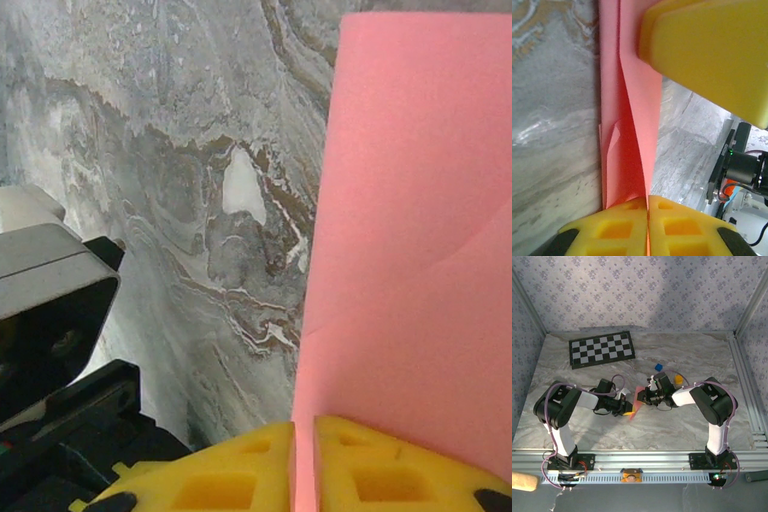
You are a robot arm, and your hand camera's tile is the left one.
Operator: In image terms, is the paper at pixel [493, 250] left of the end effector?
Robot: No.
